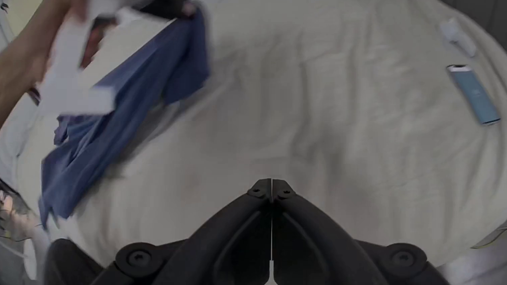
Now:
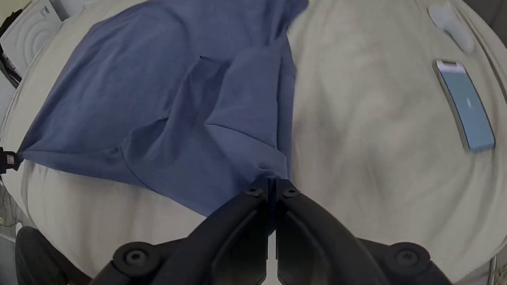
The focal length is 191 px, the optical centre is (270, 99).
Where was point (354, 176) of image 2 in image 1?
[414, 138]
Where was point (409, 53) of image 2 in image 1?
[429, 60]
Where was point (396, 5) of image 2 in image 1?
[413, 25]
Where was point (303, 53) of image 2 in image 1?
[360, 65]
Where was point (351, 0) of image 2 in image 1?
[380, 24]
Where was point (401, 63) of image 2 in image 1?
[425, 67]
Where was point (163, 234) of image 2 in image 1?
hidden
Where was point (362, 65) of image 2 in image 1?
[401, 71]
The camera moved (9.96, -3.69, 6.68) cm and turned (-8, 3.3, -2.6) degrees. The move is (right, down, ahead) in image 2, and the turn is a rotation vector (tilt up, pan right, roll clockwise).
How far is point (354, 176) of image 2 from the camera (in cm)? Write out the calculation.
Same point in image 1: (414, 138)
Lens distortion: too large to triangulate
Depth ≈ 14.4 cm
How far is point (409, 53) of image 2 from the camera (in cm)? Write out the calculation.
Same point in image 1: (429, 60)
Lens distortion: too large to triangulate
Depth ≈ 21.7 cm
